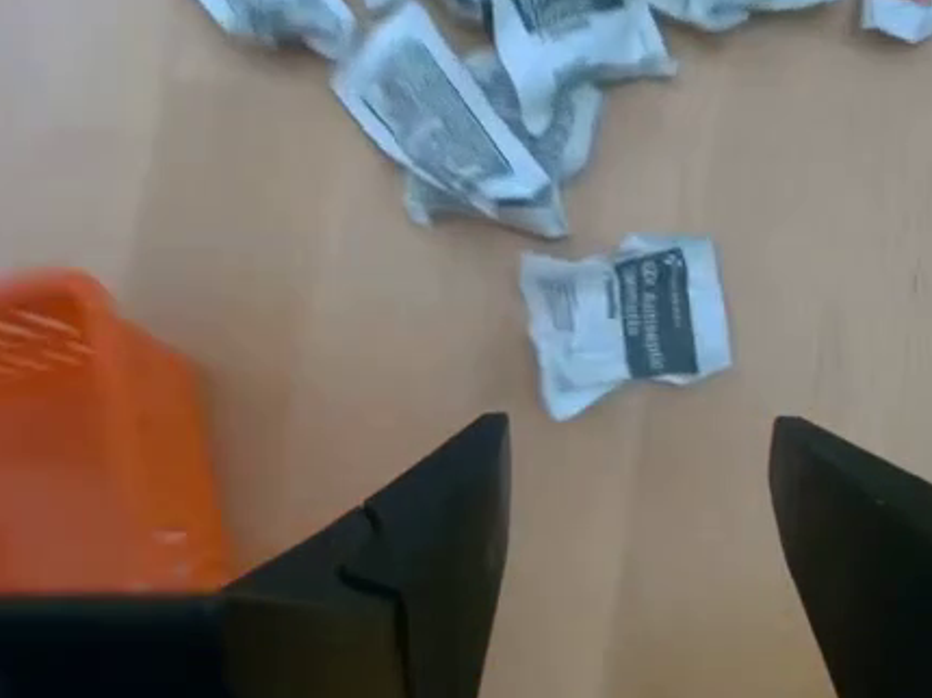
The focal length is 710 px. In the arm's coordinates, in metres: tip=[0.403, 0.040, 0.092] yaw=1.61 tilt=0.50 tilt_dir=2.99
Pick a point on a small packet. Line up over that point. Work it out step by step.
Small packet: pixel (627, 311)
Where the gripper would land: (578, 454)
Offset right in the image ≈ 0.012 m
Offset up in the image ≈ 0.038 m
Image right, in the arm's axes = (cos(yaw), sin(yaw)) = (cos(1.61), sin(1.61)) = (-0.039, 0.999)
Image up, in the arm's axes = (-sin(yaw), cos(yaw)) = (-0.999, -0.039)
Move = offset right * image right + offset up * image up = 0.012 * (-0.039, 0.999) + 0.038 * (-0.999, -0.039) = (-0.038, 0.011) m
New position = tip + move = (0.403, 0.040) + (-0.038, 0.011) = (0.365, 0.051) m
Length of the move = sqrt((-0.038)^2 + 0.011^2) = 0.040 m
Lined up to begin with (within 0.02 m)? 0.040 >= 0.02, so no
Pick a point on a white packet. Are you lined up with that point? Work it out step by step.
White packet: pixel (894, 5)
Where the gripper would land: (578, 454)
Offset right in the image ≈ 0.087 m
Offset up in the image ≈ 0.124 m
Image right, in the arm's axes = (cos(yaw), sin(yaw)) = (cos(1.61), sin(1.61)) = (-0.039, 0.999)
Image up, in the arm's axes = (-sin(yaw), cos(yaw)) = (-0.999, -0.039)
Move = offset right * image right + offset up * image up = 0.087 * (-0.039, 0.999) + 0.124 * (-0.999, -0.039) = (-0.127, 0.082) m
New position = tip + move = (0.403, 0.040) + (-0.127, 0.082) = (0.276, 0.122) m
Length of the move = sqrt((-0.127)^2 + 0.082^2) = 0.151 m
Lined up (within 0.02 m)? 0.151 >= 0.02, so no
